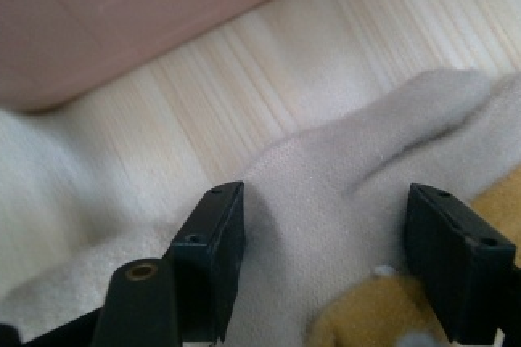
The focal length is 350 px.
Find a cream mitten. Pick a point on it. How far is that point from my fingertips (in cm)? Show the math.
Where the fingertips would meet: pixel (318, 203), depth ≈ 11.2 cm
Cream mitten: pixel (446, 135), depth ≈ 11.2 cm
Forward = object depth - fingertip depth = 11.2 - 11.2 = 0.0 cm
Right of the fingertips ≈ 4.1 cm
Down from the fingertips ≈ -2.2 cm
Distance = √(forward² + right² + down²) = √(0.0² + 4.1² + (-2.2)²) = 4.7 cm
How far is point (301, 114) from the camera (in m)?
0.14
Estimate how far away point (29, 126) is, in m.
0.13
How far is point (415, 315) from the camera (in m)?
0.09
